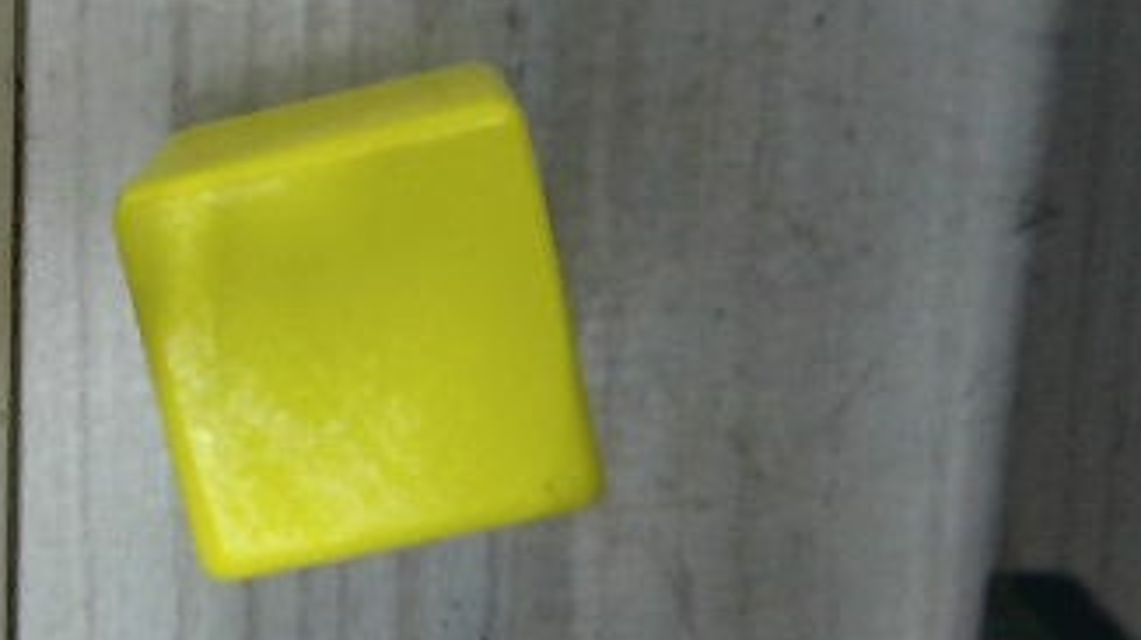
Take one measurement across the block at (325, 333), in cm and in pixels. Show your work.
Actual size ≈ 4.8 cm
Opposite edges: (152, 374), (561, 278)
Size in pixels = √((561 − 152)² + (374 − 278)²) = 420 px
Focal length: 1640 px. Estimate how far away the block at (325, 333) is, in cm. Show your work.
Depth = focal length × actual size / size in pixels = 1640 × 4.8 / 420 = 18.7 cm
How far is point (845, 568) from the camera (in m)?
0.24
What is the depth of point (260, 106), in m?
0.23
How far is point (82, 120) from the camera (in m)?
0.24
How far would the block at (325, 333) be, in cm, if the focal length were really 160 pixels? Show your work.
Depth = focal length × actual size / size in pixels = 160 × 4.8 / 420 = 1.8 cm
